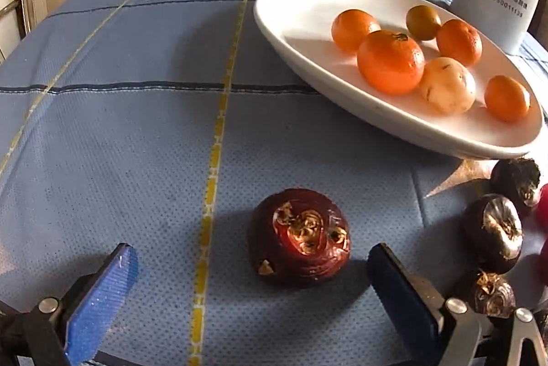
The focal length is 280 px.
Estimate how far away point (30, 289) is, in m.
0.10
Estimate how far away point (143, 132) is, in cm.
15.7
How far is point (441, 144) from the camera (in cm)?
11.2
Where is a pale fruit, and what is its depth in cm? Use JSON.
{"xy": [446, 85], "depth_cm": 13.9}
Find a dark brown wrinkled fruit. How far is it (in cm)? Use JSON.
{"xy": [300, 244], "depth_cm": 9.9}
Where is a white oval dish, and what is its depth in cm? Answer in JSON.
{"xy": [294, 13], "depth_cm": 21.6}
